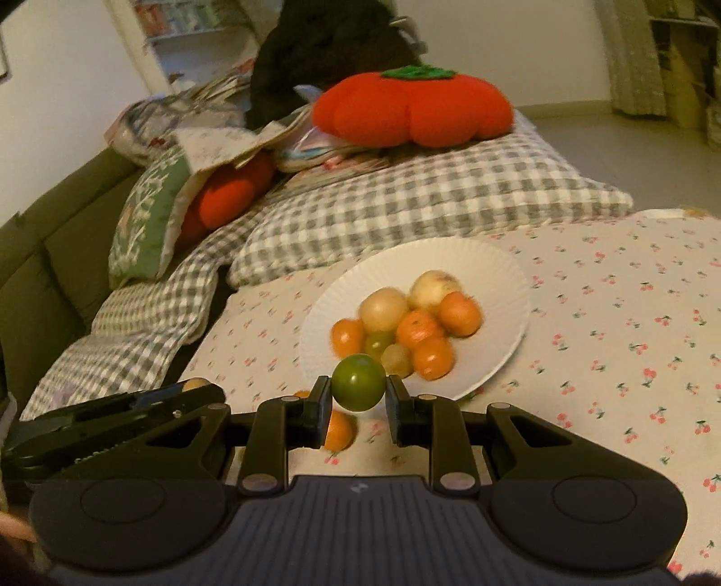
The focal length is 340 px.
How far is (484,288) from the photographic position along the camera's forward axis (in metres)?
0.287

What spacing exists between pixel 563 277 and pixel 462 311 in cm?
14.2

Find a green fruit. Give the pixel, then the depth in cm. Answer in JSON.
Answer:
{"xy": [358, 382], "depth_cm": 12.9}

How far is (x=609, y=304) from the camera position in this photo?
24.7 centimetres

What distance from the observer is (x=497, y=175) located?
0.379m

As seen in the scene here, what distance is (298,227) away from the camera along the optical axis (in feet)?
1.573

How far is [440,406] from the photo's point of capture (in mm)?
92

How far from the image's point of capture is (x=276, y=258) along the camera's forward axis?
19.47 inches

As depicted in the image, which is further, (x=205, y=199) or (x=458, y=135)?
(x=205, y=199)

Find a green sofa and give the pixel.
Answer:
(40, 252)

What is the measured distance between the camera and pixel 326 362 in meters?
0.293

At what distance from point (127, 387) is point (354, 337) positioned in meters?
0.344

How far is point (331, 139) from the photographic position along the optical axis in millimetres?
615

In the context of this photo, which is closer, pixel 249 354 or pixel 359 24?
pixel 249 354

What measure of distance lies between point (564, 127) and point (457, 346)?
200.2 cm

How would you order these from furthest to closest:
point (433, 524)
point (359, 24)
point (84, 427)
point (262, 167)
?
1. point (359, 24)
2. point (262, 167)
3. point (84, 427)
4. point (433, 524)

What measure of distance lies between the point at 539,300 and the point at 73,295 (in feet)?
3.338

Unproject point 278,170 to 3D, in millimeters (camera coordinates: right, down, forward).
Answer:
(-185, -316, 721)

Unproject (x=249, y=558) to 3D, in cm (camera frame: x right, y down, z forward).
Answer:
(-1.6, 3.6, 3.7)

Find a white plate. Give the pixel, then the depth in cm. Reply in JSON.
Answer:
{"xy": [487, 261], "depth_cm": 29.6}
